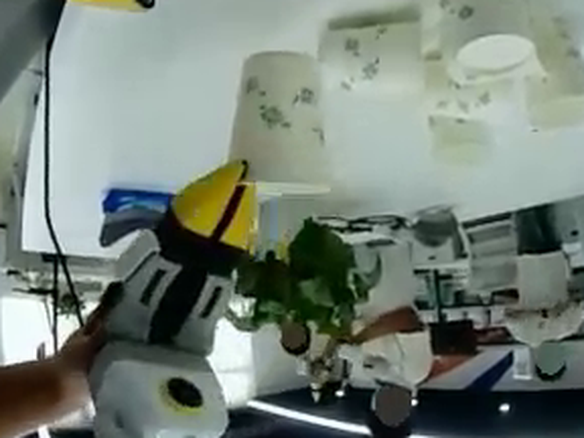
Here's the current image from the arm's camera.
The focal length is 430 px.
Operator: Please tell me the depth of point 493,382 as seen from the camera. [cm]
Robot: 548.0cm
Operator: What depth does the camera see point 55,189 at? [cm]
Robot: 80.7cm
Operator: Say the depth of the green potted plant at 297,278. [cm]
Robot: 87.2cm
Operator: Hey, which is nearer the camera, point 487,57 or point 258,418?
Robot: point 487,57
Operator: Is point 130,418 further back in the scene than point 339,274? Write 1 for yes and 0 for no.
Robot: 0
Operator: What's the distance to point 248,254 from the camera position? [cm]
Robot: 95.8cm
